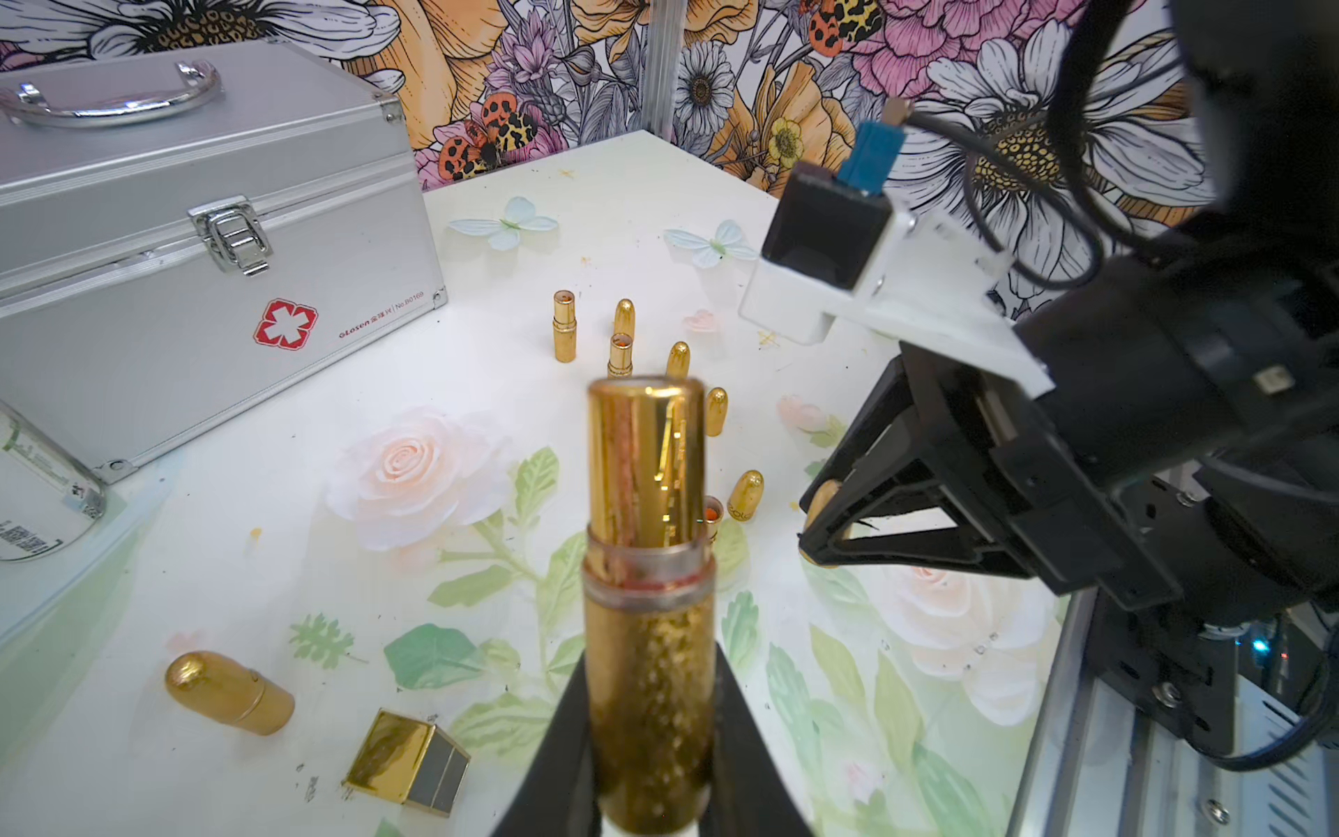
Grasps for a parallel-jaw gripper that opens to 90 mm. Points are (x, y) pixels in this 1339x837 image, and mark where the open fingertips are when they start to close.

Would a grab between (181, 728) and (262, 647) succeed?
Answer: Yes

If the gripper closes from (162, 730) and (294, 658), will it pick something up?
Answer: Yes

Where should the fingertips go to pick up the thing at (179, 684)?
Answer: [[185, 750], [270, 643]]

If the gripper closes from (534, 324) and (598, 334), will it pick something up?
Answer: Yes

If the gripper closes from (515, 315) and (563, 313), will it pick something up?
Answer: No

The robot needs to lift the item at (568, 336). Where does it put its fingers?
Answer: [[529, 330], [602, 329]]

